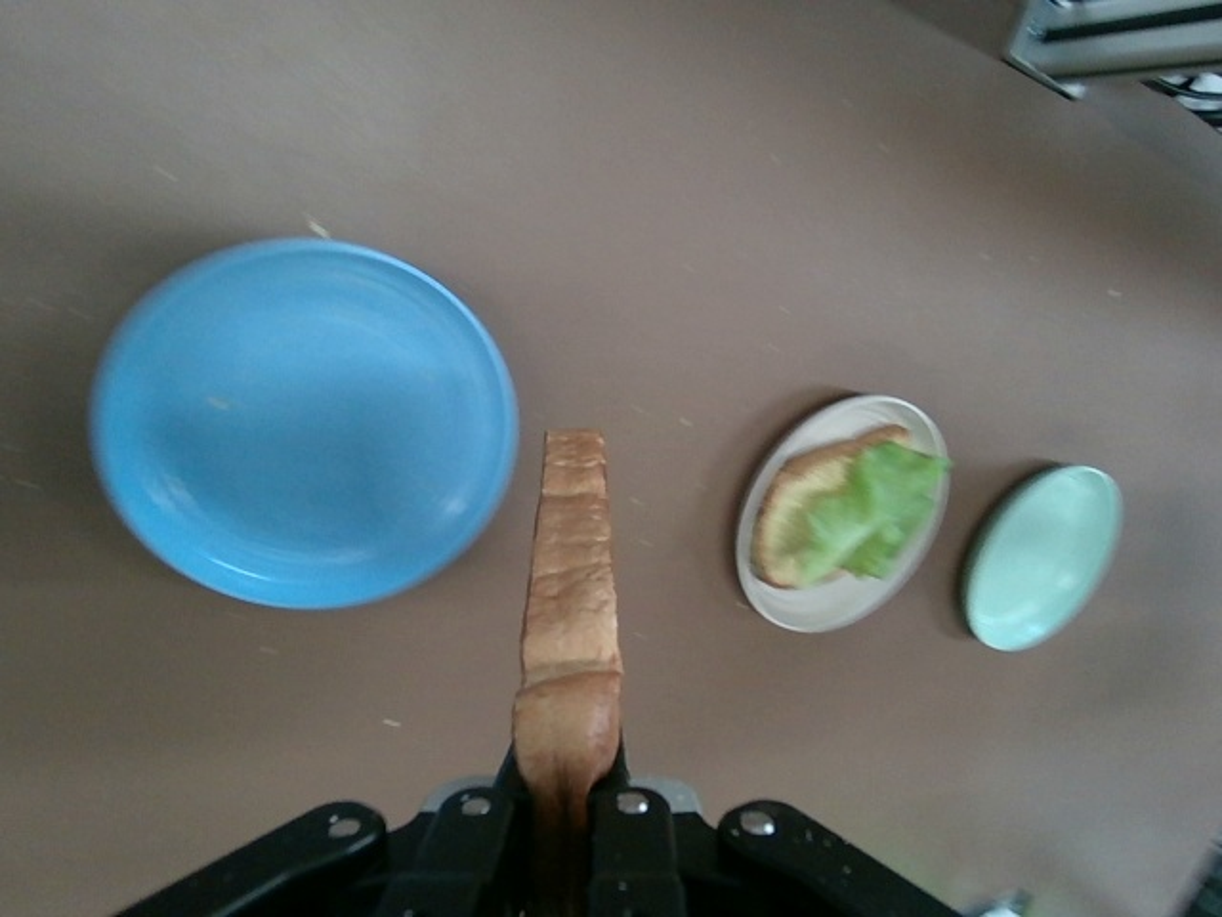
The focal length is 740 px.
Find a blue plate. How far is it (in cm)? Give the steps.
Position in the image: (302, 415)
Opposite edges: (303, 239), (303, 608)
Apparent span = 608 - 239 = 369 px
Real span: about 19.6 cm
Distance = focal length * real span / apparent span = 740 * 19.6 / 369 = 39.3 cm
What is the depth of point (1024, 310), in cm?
60.8
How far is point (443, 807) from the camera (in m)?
0.117
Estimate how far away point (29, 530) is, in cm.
35.9
